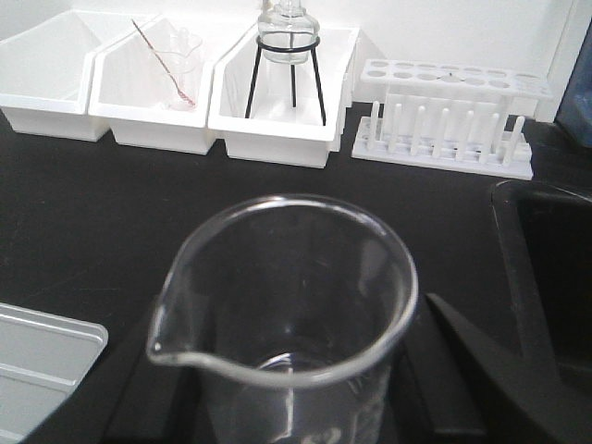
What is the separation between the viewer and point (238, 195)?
0.532 metres

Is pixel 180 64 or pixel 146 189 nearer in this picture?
pixel 146 189

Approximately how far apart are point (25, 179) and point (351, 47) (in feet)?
1.442

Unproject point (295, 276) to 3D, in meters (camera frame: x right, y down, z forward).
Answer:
(0.000, 0.020, 0.128)

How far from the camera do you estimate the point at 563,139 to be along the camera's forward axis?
633 mm

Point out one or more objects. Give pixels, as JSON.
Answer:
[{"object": "beaker", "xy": [288, 315]}]

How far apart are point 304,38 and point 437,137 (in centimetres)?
20.7

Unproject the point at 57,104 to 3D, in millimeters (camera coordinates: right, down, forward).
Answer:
(-298, -128, 579)

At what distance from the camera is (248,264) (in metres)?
0.121

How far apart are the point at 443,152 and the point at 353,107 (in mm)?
183

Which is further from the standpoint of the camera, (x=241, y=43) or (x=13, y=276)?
(x=241, y=43)

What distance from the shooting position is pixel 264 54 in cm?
57.8

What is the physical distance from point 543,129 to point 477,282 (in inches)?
13.70

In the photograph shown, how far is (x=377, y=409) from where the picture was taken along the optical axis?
0.098 metres

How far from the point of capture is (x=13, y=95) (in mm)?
590

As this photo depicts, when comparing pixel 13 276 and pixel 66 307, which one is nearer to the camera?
pixel 66 307

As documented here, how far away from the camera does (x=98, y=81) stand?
574 mm

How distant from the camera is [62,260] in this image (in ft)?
1.463
